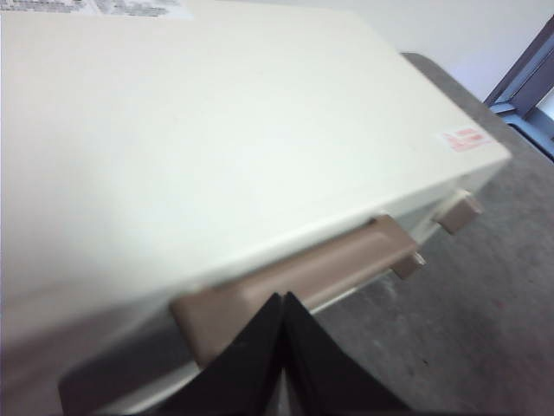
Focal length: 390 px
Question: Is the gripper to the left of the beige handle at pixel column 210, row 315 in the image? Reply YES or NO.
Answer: NO

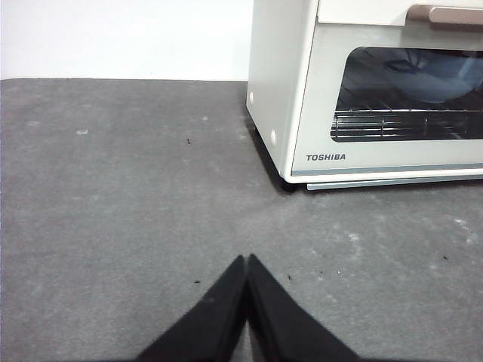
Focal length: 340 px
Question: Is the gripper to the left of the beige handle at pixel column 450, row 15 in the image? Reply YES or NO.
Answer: YES

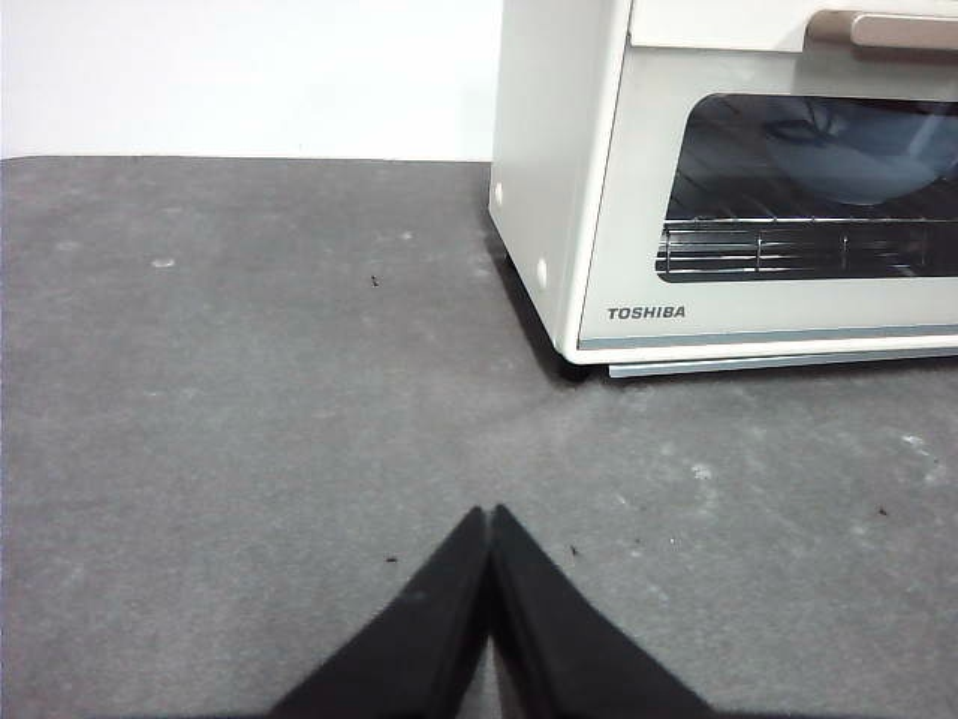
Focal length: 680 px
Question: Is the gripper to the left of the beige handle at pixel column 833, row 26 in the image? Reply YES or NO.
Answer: YES

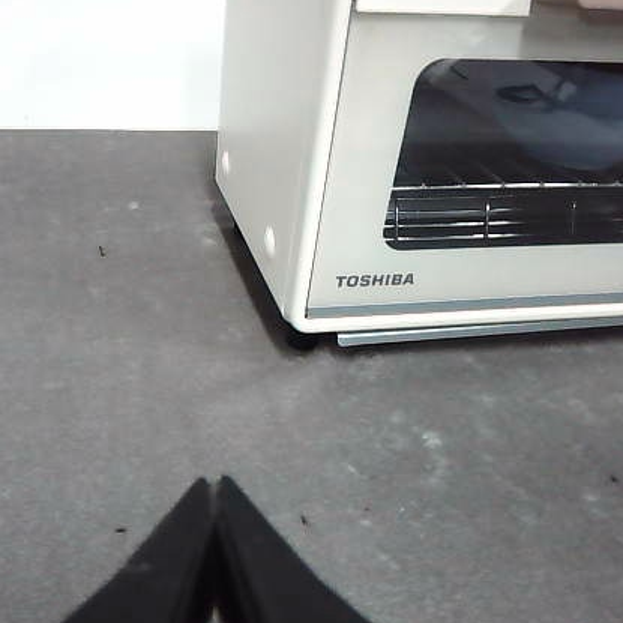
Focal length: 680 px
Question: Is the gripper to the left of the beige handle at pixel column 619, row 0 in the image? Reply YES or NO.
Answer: YES

